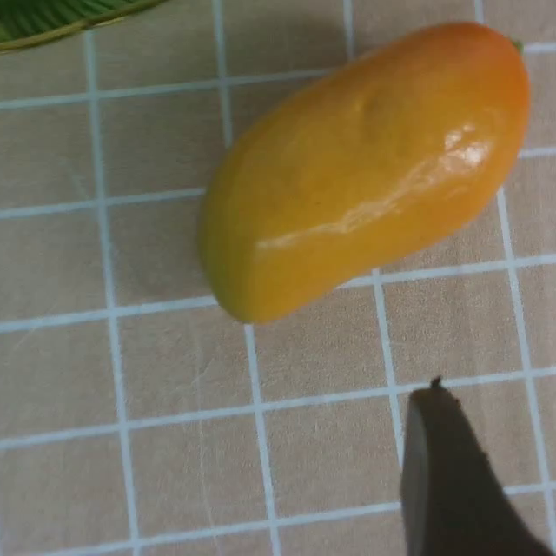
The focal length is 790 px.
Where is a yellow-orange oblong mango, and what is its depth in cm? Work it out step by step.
Position in the image: (363, 175)
Edges: (198, 246), (529, 86)
Apparent size = sqrt((529 - 198)**2 + (246 - 86)**2) = 368 px
Physical size ~ 11.4 cm
Depth = focal length * physical size / apparent size = 790 * 11.4 / 368 = 24.5 cm
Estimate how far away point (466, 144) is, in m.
0.24
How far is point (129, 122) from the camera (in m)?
0.29
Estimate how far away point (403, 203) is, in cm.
23.7
